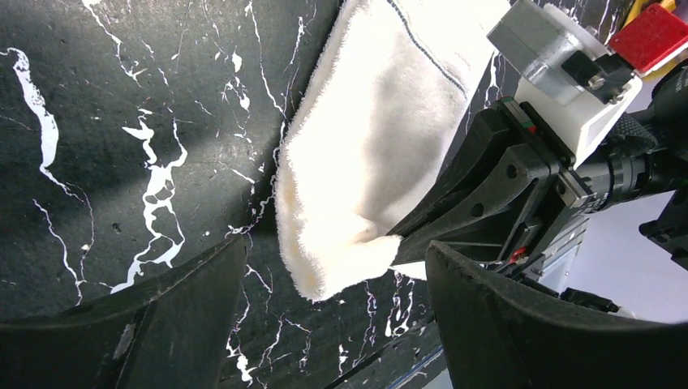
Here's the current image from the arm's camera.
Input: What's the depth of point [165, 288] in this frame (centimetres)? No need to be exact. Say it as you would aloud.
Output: nine centimetres
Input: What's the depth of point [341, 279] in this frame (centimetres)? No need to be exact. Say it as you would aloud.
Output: twenty-three centimetres
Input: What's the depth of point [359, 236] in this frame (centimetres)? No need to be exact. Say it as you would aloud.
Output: twenty-five centimetres
